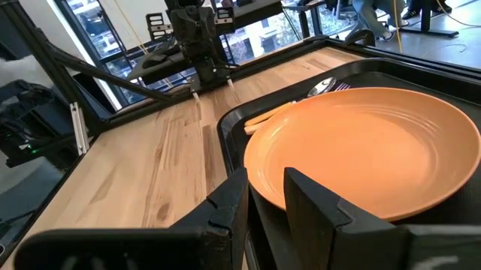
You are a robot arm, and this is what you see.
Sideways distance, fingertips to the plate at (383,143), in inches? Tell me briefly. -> Laterally, the plate at (383,143) lies away from the gripper tips by 6.4 in right.
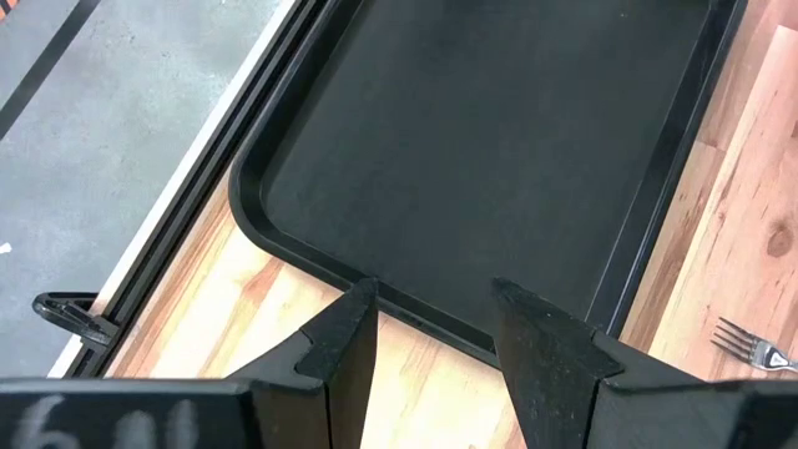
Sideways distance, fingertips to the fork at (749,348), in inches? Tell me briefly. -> Laterally, the fork at (749,348) lies away from the gripper tips by 10.9 in right.
